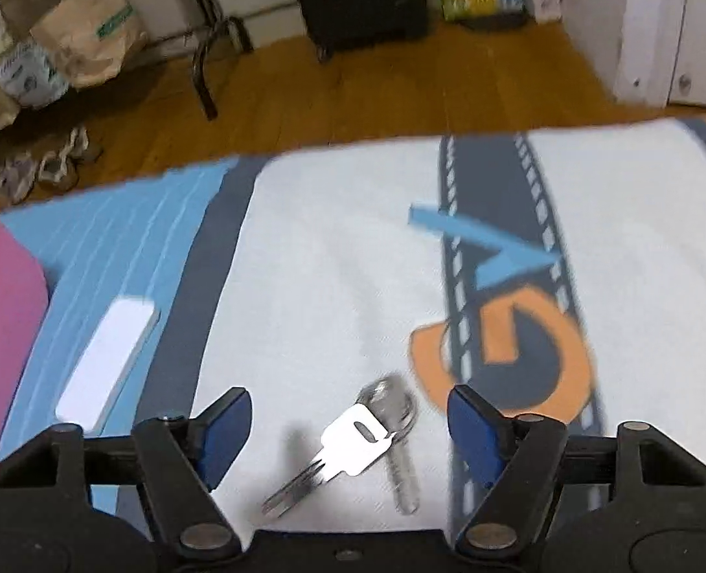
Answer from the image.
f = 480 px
The difference in camera distance, the point at x=267, y=118 minus the point at x=540, y=152, is 92 centimeters.
The difference in camera distance, the point at x=399, y=326 minus the point at x=597, y=396, is 4 centimeters.
The difference in camera distance, the point at x=594, y=263 minus the point at x=529, y=470, is 15 centimeters.
The distance from the point at x=529, y=470 to the point at x=267, y=118 is 125 centimeters.
The point at x=185, y=223 sits 32 centimeters from the camera.
Measured in 3D, the distance from the point at x=597, y=396 to the point at x=185, y=223 is 27 centimeters.
